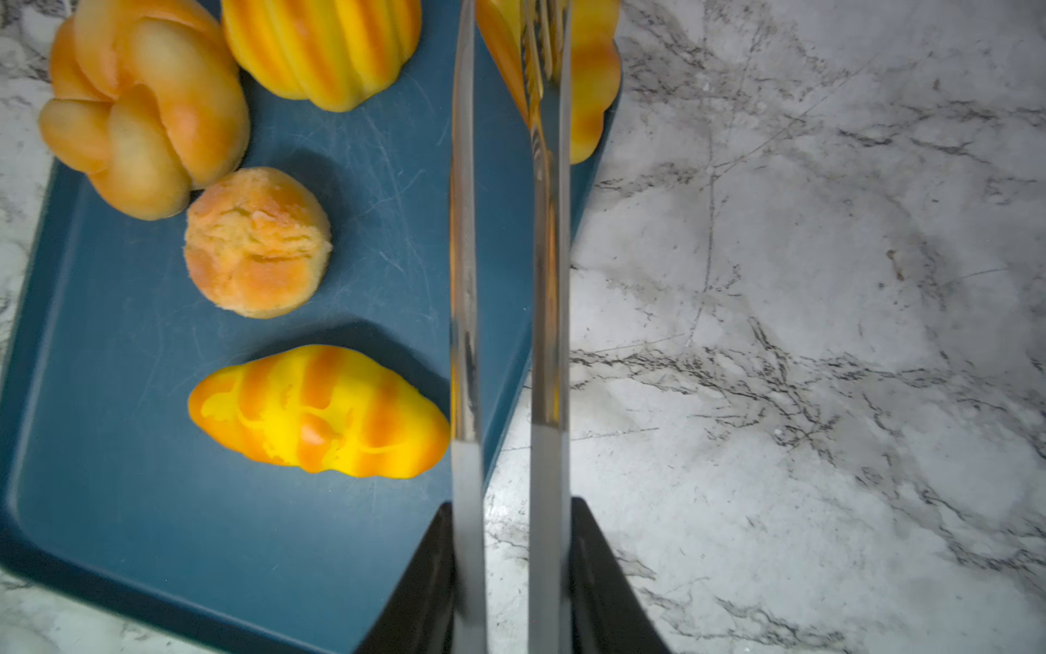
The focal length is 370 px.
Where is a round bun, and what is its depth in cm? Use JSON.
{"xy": [259, 225], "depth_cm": 16.5}
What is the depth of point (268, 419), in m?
0.170
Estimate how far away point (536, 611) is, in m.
0.074
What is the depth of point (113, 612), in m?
0.210
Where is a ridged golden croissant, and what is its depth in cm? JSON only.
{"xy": [324, 50], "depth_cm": 16.1}
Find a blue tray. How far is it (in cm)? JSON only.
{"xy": [256, 557], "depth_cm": 21.7}
